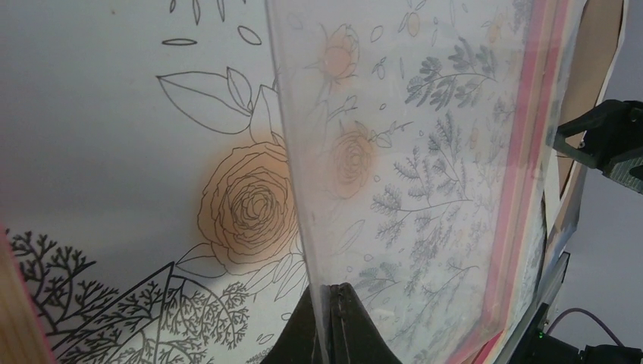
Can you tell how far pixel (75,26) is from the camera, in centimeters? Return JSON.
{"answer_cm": 6.1}
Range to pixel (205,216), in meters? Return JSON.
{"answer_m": 0.088}
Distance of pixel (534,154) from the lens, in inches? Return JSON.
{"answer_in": 11.0}
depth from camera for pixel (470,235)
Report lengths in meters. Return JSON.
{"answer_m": 0.243}
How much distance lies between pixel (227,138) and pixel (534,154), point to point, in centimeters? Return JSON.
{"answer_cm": 28.2}
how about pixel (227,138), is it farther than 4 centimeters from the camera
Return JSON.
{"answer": true}
